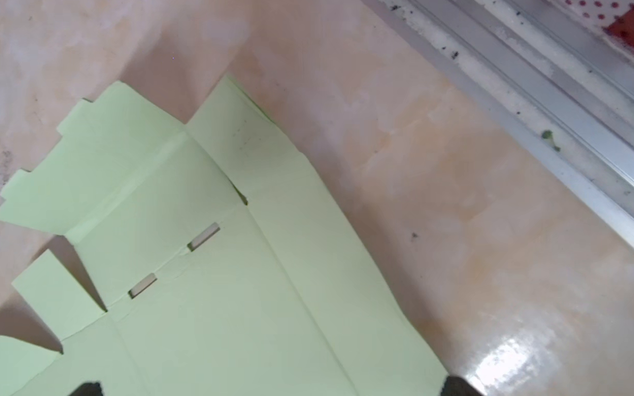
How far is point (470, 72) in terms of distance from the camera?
0.154 m

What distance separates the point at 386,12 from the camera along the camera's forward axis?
0.159 metres

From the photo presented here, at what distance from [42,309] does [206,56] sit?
16.7 centimetres

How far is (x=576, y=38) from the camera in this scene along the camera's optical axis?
0.603ft

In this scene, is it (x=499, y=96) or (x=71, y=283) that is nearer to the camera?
(x=499, y=96)

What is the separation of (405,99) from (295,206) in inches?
2.50

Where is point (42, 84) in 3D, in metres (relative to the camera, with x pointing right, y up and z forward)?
(-0.165, 0.064, 0.188)

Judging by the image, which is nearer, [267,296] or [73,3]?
[267,296]

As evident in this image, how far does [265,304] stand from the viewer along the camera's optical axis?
16.3 cm

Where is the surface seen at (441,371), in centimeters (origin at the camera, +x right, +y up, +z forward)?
(5.0, -6.7, 15.1)

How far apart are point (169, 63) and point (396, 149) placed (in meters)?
0.121

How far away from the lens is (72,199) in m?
0.164

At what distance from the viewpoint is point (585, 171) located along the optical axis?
0.148 metres

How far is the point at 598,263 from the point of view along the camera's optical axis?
0.143 meters

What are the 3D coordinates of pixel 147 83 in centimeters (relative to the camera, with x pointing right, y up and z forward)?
(-9.1, 5.8, 17.6)

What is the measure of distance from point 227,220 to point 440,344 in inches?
4.19

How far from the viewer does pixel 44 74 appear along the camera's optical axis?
18.8cm

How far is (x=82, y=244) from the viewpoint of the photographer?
0.182 meters

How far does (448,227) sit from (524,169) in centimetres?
3.4

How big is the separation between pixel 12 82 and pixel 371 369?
25.7 cm

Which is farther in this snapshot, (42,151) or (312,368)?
(42,151)
